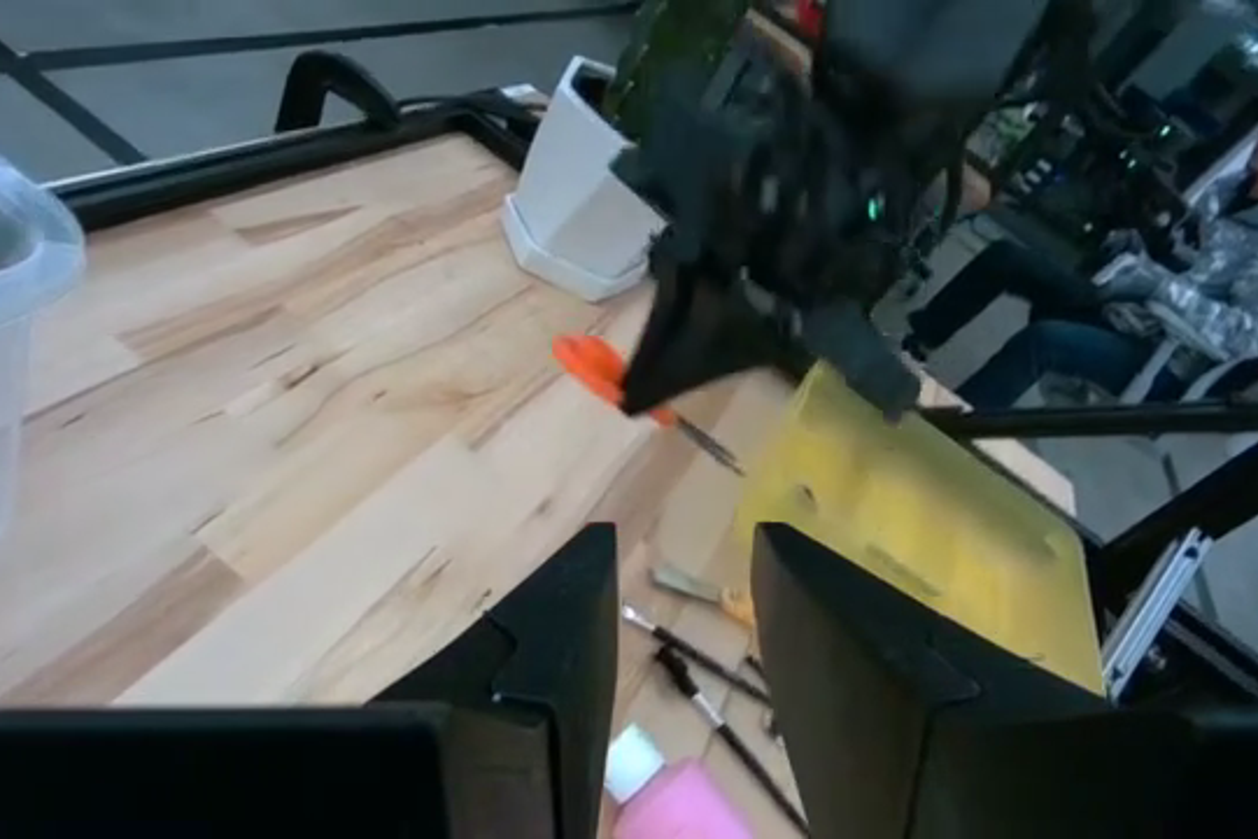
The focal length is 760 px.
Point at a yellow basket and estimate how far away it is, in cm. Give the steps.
Location: (863, 478)
Edge pixels: (768, 448), (1087, 583)
Size in the image = sqrt((1087 - 768)**2 + (583 - 448)**2) = 346 px
Actual size ~ 26.8 cm
Depth = focal length * actual size / size in the image = 760 * 26.8 / 346 = 58.9 cm
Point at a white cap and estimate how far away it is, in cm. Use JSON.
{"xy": [634, 758], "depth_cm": 33.2}
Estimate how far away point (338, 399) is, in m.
0.43
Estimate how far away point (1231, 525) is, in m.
0.60
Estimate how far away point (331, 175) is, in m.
0.58
